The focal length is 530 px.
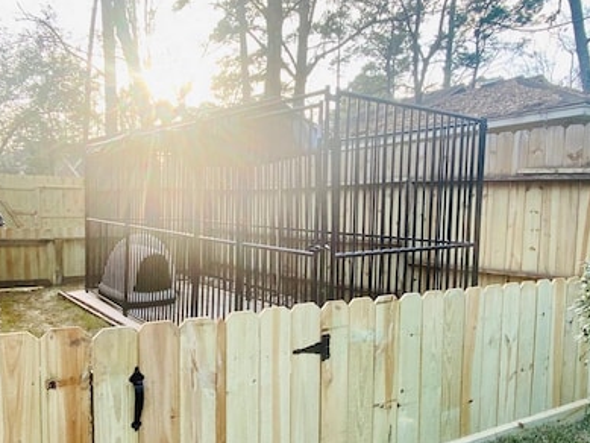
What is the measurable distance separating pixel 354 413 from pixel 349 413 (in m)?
0.03

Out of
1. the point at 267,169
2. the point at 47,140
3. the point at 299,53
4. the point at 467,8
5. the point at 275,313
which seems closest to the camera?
the point at 275,313

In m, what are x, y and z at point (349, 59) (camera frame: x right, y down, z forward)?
(1.67, -4.95, 16.84)

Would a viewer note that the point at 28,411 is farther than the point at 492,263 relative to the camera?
No

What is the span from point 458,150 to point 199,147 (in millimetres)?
2532

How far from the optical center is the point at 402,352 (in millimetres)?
2848

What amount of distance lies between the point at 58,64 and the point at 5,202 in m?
8.91

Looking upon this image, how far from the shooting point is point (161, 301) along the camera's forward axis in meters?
6.00

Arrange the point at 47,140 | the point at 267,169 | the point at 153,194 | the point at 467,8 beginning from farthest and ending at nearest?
the point at 47,140 → the point at 467,8 → the point at 153,194 → the point at 267,169

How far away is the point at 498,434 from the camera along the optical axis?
126 inches

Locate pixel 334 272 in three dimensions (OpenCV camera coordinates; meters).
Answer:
(0.28, 0.36, 3.75)

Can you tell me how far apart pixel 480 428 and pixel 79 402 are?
2362mm

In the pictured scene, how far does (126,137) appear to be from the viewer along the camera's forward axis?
20.6ft

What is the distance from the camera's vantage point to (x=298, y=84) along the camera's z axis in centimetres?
1406

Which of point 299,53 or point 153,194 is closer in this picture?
point 153,194

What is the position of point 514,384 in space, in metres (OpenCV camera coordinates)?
(1.39, 1.03, 3.35)

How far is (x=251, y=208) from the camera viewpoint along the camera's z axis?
17.2 feet

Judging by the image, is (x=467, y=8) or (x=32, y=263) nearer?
(x=32, y=263)

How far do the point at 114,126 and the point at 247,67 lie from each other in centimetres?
450

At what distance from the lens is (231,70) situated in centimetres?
1565

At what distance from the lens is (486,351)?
3196mm

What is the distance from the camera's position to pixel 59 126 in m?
24.7

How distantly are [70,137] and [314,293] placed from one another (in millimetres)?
24894
